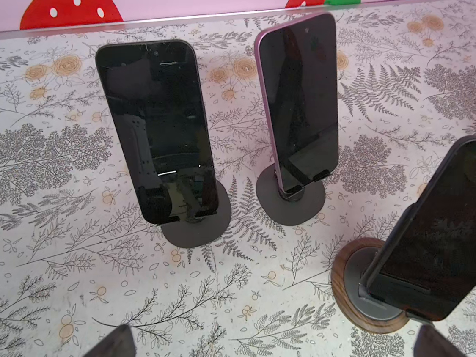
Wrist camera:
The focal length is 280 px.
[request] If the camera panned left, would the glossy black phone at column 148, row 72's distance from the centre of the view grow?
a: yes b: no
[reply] b
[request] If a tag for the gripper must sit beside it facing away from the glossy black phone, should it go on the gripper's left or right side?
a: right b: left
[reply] a
